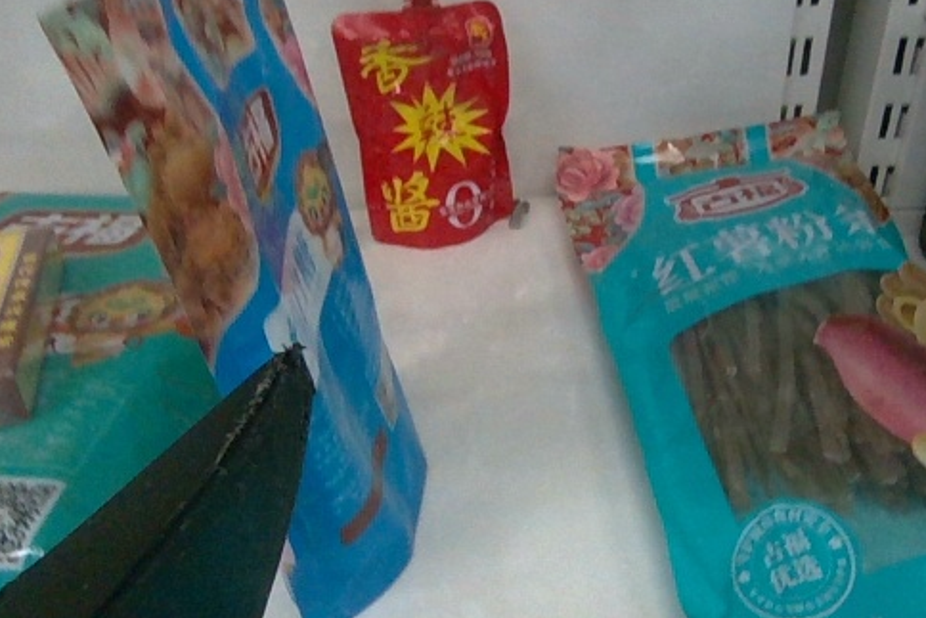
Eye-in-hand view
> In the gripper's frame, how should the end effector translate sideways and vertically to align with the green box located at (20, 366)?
left 21.8cm and down 13.6cm
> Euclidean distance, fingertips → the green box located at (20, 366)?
around 30.0cm
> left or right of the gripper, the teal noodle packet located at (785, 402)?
right
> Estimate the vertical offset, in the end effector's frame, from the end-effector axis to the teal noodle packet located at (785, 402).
down 16.2cm
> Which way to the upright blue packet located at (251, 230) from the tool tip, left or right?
left
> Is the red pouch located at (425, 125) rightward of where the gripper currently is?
nope
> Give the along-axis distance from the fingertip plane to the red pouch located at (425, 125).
around 35.2cm
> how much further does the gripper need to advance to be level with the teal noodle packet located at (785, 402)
around 15.9cm
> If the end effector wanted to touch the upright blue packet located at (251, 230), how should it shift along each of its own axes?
left 8.8cm, down 3.8cm and forward 9.9cm
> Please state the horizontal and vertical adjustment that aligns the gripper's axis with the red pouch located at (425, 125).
left 8.4cm and down 12.3cm
